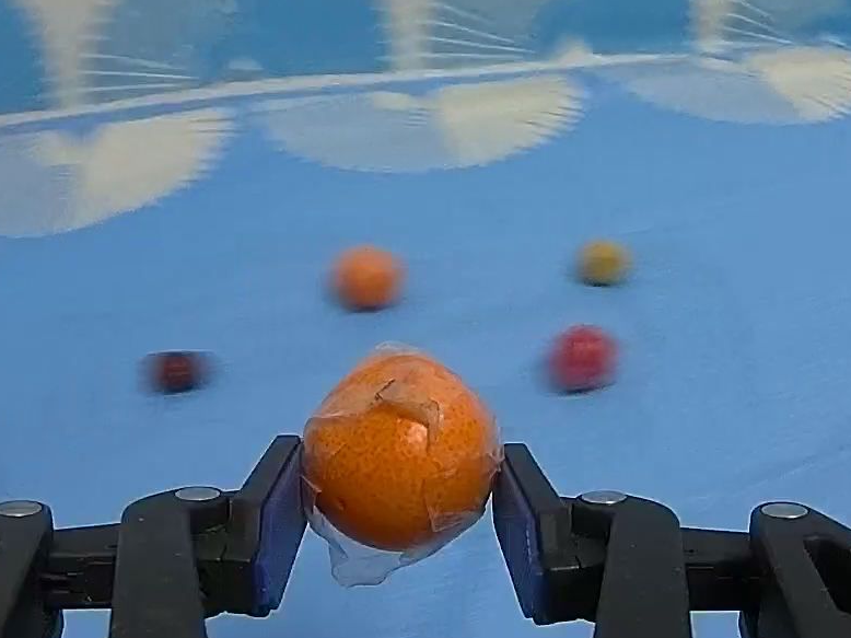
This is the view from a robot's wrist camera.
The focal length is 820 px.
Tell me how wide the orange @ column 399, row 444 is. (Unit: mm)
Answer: It measures about 31 mm.
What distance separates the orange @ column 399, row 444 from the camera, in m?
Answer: Around 0.126 m.
